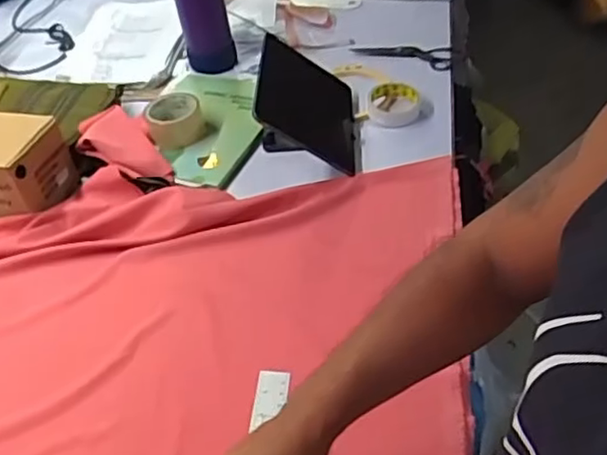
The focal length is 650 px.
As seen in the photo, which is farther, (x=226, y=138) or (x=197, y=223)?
(x=226, y=138)

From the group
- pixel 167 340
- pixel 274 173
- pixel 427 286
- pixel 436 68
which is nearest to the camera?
pixel 427 286

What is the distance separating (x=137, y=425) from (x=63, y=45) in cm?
98.3

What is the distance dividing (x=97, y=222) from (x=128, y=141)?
14.8 centimetres

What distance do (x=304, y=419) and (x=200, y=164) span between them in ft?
1.849

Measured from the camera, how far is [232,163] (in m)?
1.007

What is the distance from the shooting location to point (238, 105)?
43.30 inches

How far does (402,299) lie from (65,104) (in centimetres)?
80.5

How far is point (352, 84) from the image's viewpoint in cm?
111.7

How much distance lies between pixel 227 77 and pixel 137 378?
0.647 meters

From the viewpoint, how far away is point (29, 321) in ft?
2.703

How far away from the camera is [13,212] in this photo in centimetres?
93.7

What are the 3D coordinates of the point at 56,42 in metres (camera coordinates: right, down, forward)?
(-0.538, -0.401, 1.406)

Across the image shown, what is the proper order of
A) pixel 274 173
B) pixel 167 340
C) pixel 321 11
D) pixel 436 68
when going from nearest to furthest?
pixel 167 340
pixel 274 173
pixel 436 68
pixel 321 11

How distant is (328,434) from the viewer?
20.79 inches

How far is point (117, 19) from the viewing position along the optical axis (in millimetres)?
1375

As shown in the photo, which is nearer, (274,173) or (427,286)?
(427,286)

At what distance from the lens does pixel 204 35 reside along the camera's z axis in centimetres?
119.8

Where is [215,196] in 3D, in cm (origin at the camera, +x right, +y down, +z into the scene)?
(-12.5, -4.4, 92.0)

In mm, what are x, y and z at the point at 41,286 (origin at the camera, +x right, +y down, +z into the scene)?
(-348, 79, 859)

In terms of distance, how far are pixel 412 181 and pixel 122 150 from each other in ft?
1.433

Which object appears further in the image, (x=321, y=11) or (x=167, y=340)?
(x=321, y=11)

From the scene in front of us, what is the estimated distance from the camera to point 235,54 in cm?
122.9
